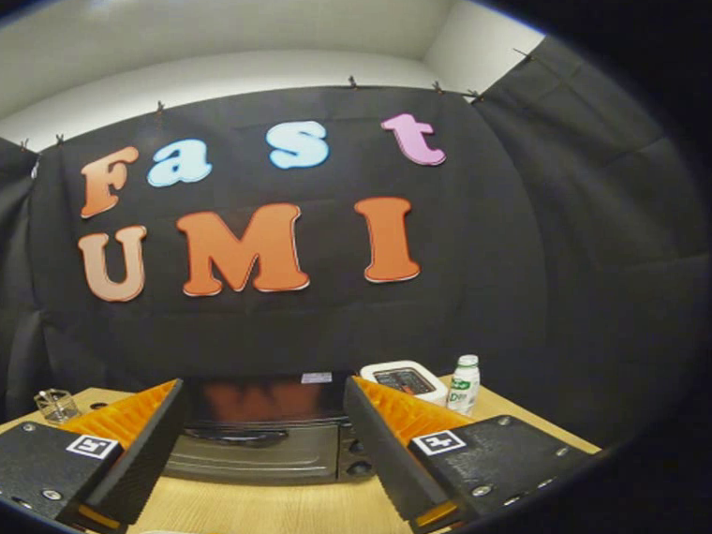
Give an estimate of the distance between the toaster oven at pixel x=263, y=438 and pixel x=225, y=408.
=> approximately 117 mm
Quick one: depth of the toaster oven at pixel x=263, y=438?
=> approximately 353 mm
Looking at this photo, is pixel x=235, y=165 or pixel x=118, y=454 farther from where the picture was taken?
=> pixel x=235, y=165
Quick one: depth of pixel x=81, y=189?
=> approximately 705 mm
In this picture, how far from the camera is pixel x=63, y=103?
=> approximately 773 mm
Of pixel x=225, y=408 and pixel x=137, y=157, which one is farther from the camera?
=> pixel x=137, y=157
